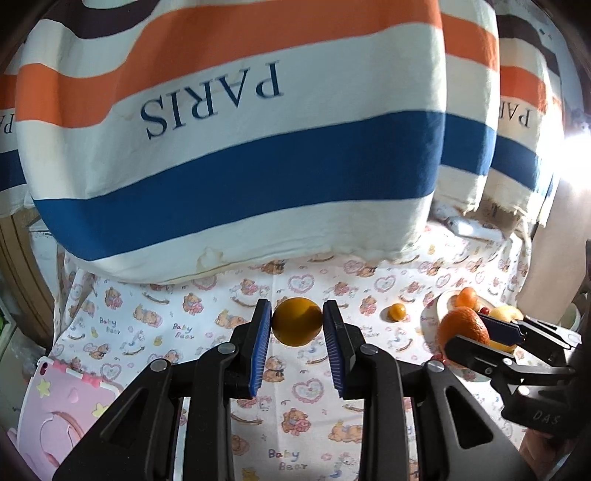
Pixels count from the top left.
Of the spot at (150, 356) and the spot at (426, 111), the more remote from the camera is the spot at (150, 356).
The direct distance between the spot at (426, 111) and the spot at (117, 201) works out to 26.7 cm.
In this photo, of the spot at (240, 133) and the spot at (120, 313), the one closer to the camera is the spot at (240, 133).
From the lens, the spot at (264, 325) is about 9.8 cm away.
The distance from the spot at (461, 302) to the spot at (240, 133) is 43.4 cm.
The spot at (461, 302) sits 32.8 cm from the camera.
